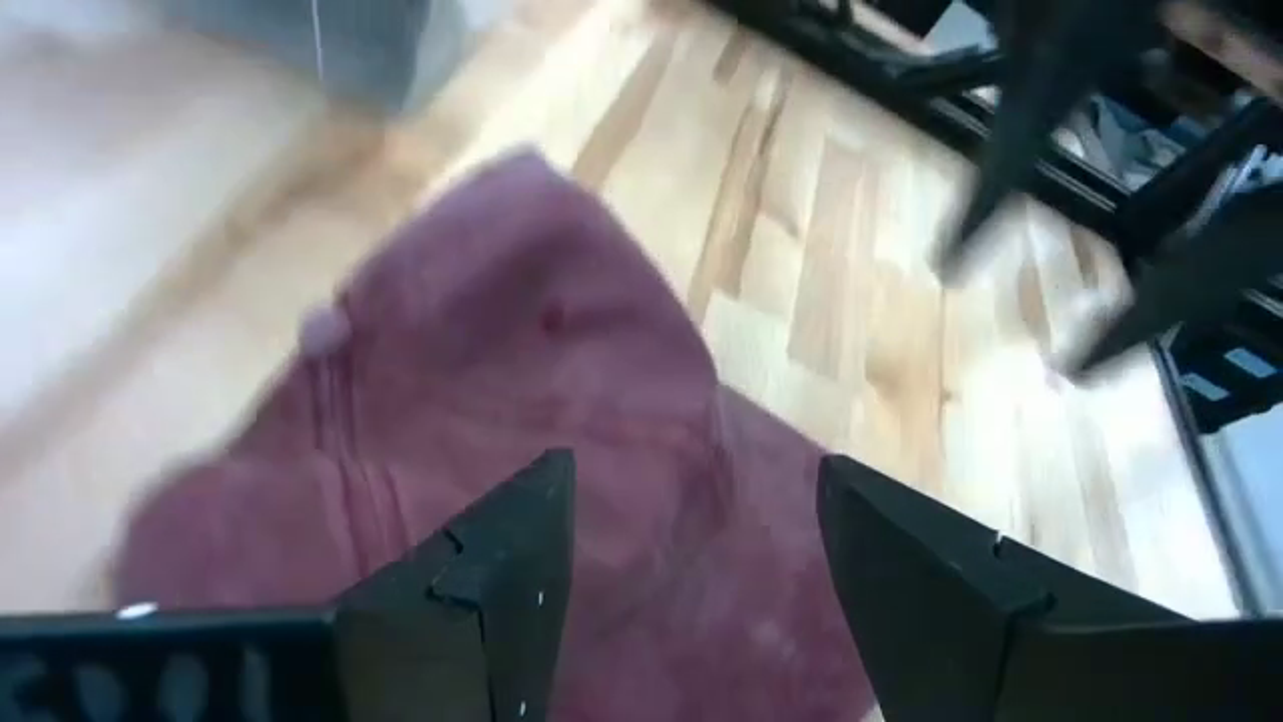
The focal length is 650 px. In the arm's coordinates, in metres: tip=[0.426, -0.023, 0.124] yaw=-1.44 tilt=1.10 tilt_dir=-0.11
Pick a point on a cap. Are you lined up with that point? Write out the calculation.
Cap: pixel (502, 362)
Where the gripper would land if it went straight down: (522, 658)
Error right in the picture ≈ -0.027 m
Error up in the picture ≈ 0.068 m
Picture right, in the arm's axes = (cos(yaw), sin(yaw)) = (cos(-1.44), sin(-1.44)) = (0.130, -0.991)
Picture up, in the arm's axes = (-sin(yaw), cos(yaw)) = (0.991, 0.130)
Move = error right * picture right + error up * picture up = -0.027 * (0.130, -0.991) + 0.068 * (0.991, 0.130) = (0.064, 0.036) m
Target = tip + move = (0.426, -0.023) + (0.064, 0.036) = (0.490, 0.013) m
Length of the move = sqrt(0.064^2 + 0.036^2) = 0.073 m
Lined up (within 0.02 m)? 0.073 >= 0.02, so no
